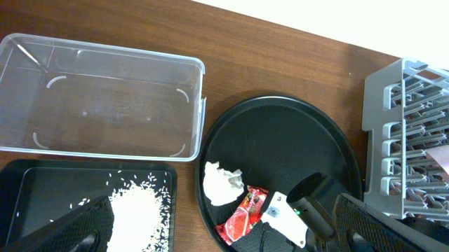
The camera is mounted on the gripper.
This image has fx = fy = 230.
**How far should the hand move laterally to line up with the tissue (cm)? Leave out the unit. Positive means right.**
-0.7

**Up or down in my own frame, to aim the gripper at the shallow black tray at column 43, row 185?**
down

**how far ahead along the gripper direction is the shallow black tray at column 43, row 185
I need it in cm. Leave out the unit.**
23.2

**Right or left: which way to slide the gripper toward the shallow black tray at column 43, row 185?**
left

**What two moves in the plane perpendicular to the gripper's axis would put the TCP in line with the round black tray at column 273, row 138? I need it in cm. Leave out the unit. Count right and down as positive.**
+10.3, +17.5

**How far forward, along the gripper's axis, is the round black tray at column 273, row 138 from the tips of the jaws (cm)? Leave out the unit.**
37.0

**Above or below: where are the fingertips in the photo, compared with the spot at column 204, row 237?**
above

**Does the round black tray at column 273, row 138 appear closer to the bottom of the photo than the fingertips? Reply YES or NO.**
NO

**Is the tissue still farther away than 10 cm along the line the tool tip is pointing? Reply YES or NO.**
YES

